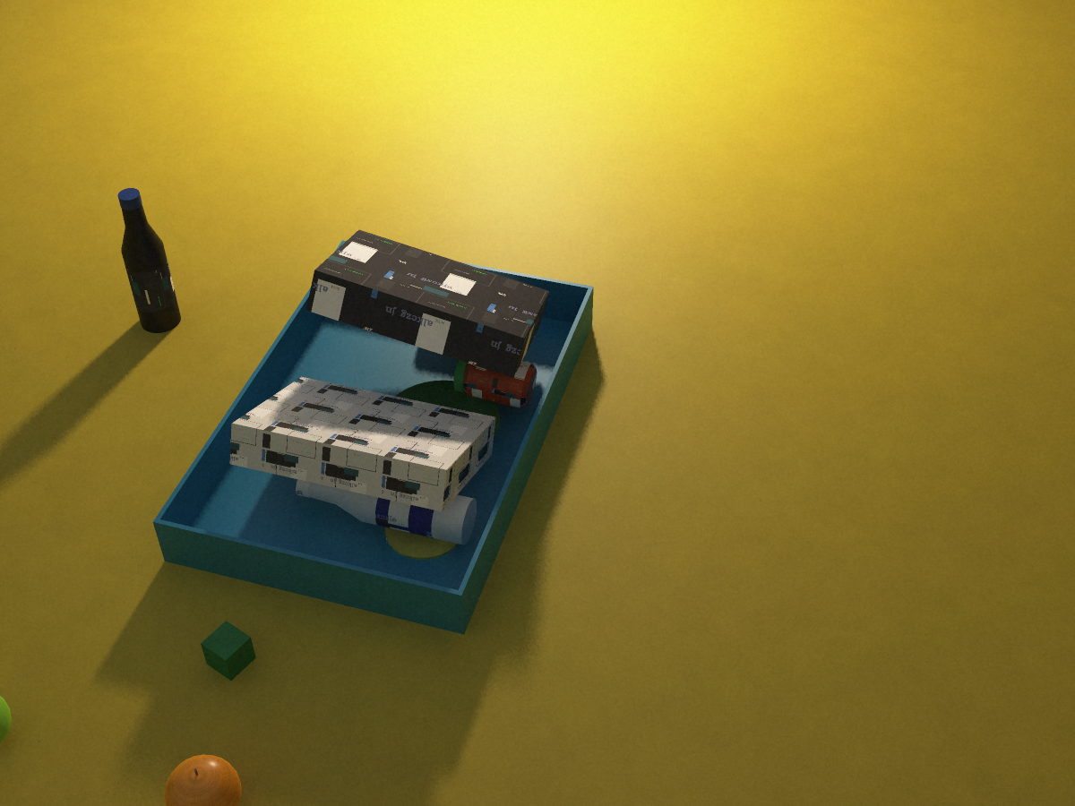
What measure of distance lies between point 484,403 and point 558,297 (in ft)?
0.748

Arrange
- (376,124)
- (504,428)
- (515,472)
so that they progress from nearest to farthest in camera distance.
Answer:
(515,472)
(504,428)
(376,124)

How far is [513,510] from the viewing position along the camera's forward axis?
68.26 inches

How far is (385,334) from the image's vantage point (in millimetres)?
1769

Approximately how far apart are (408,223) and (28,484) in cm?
75.3

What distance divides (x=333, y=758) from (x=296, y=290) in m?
0.841

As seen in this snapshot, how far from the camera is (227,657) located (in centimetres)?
152.6

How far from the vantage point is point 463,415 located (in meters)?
1.763

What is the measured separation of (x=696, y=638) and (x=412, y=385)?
57.8 cm

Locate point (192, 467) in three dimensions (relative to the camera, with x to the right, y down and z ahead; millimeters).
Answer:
(-441, 82, 1698)

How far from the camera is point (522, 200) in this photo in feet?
7.395

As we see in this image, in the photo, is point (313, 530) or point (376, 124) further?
point (376, 124)

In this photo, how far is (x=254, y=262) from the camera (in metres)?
2.129

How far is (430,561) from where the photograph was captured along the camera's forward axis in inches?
66.02

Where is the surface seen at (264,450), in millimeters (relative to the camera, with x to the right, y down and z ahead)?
(-337, 58, 1642)

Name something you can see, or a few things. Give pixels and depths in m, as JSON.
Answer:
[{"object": "box", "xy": [364, 442], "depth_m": 1.633}, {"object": "block", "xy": [228, 650], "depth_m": 1.533}]

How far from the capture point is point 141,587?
1.651 metres

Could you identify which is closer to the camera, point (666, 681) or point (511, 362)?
point (666, 681)
